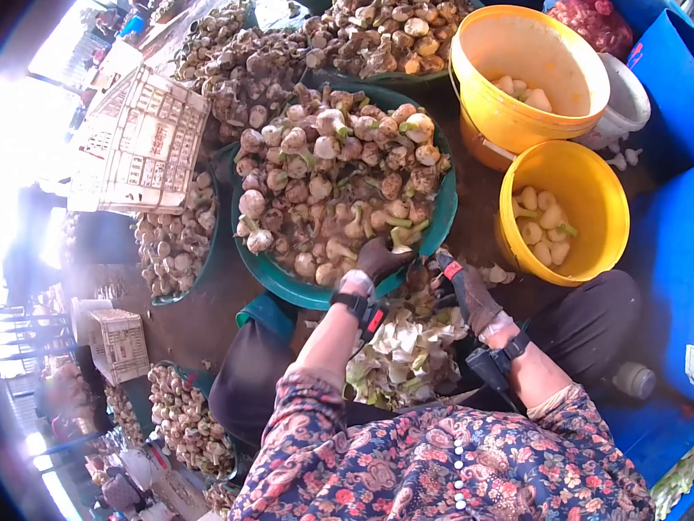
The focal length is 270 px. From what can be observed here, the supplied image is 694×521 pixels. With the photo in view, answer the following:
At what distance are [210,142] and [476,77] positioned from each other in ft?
2.298

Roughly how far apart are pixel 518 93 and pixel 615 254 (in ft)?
1.563

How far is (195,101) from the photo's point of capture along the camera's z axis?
0.549m

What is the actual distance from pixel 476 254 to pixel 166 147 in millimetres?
833

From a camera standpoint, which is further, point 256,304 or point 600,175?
point 256,304

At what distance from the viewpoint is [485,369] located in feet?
0.992

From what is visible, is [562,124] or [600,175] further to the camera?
[600,175]

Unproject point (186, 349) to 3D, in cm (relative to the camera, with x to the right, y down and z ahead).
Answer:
(-74.6, 38.9, 101.1)

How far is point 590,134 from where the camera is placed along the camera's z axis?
420 millimetres

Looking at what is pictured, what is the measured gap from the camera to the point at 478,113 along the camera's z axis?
1.310 feet

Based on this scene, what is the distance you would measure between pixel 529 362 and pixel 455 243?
1.310 ft

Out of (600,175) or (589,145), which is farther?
(589,145)

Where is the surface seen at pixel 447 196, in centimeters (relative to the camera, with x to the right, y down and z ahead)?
(20.2, -13.1, 50.5)

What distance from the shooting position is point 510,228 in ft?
1.250

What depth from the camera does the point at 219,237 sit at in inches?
35.27

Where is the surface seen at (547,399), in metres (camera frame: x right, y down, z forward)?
(0.262, 0.189, 0.248)

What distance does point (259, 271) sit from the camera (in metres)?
0.645

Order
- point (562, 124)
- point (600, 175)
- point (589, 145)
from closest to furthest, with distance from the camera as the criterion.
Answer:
point (562, 124)
point (600, 175)
point (589, 145)

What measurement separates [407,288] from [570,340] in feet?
1.249

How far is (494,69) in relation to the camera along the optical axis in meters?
0.453

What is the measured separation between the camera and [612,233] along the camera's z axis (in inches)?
12.99

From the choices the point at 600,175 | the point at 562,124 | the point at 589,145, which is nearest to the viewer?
the point at 562,124

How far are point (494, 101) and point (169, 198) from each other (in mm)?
733
